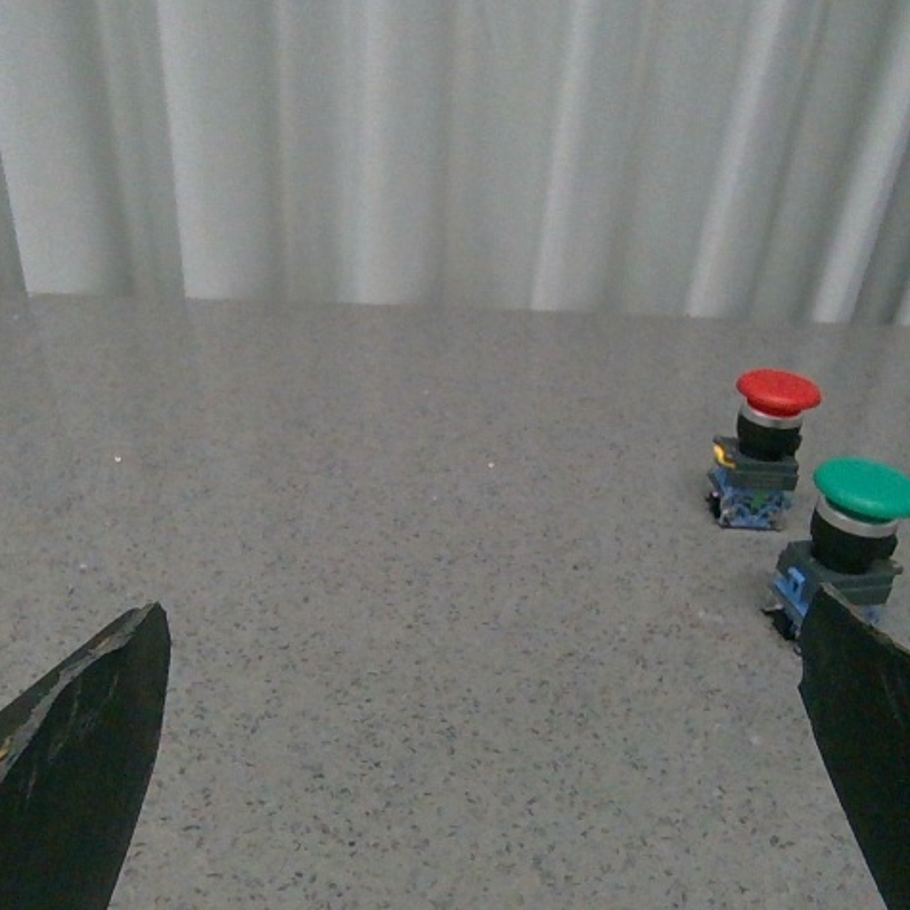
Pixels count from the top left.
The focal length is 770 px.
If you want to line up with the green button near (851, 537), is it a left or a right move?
right
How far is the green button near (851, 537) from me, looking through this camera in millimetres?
286
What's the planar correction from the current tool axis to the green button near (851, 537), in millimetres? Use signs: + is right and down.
[161, 98]
